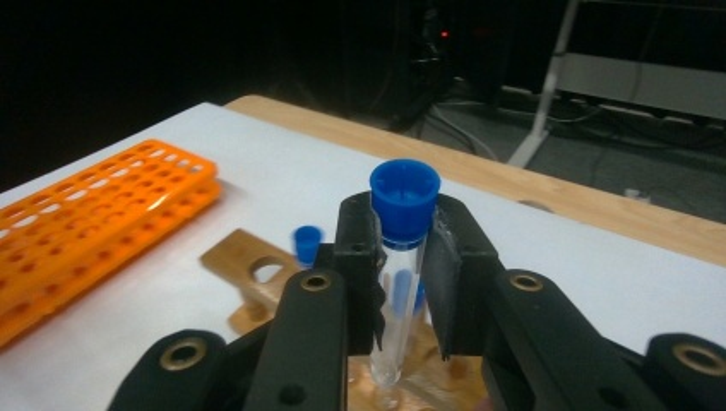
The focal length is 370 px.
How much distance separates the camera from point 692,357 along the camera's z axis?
0.055m

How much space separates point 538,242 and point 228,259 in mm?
280

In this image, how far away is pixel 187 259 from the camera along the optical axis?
0.357 m

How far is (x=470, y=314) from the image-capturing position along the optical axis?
0.078 m

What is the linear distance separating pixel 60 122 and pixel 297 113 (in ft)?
2.499

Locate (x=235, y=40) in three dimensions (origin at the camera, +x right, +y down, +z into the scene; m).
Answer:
(-0.501, -0.652, 1.466)

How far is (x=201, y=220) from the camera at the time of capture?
15.84 inches

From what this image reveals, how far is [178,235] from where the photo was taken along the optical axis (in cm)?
38.4

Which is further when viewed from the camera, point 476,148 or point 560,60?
point 476,148

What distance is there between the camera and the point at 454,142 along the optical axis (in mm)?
1740

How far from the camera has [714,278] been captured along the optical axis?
314 millimetres

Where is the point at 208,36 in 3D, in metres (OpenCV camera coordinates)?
(-0.563, -0.614, 1.352)

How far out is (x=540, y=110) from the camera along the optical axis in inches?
62.88

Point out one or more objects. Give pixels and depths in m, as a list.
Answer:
- blue-capped test tube (399, 257): 0.088 m

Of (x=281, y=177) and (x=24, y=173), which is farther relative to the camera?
(x=24, y=173)

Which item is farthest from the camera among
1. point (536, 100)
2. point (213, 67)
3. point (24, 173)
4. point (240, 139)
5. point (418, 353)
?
point (536, 100)

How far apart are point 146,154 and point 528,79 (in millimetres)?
2058

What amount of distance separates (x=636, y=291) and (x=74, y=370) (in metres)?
0.445
